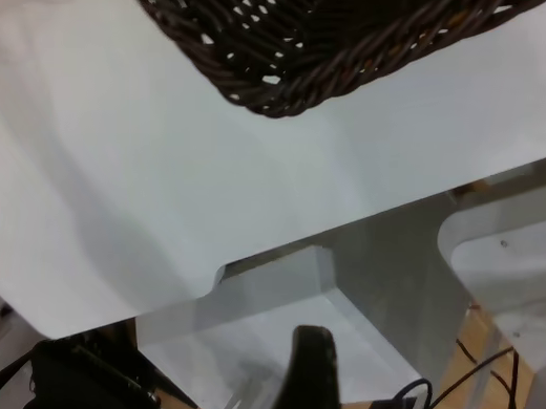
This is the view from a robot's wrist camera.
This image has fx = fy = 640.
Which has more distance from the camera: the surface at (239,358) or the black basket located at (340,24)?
the surface at (239,358)

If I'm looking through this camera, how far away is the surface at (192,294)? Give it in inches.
It's roughly 25.2 in from the lens.

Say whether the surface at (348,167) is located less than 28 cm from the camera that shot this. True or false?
False

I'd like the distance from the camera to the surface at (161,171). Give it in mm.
Its depth is about 526 mm.

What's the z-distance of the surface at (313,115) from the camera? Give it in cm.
Depth: 40.5 cm.

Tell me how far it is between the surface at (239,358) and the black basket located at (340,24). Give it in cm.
Around 56.1 cm, point to point.

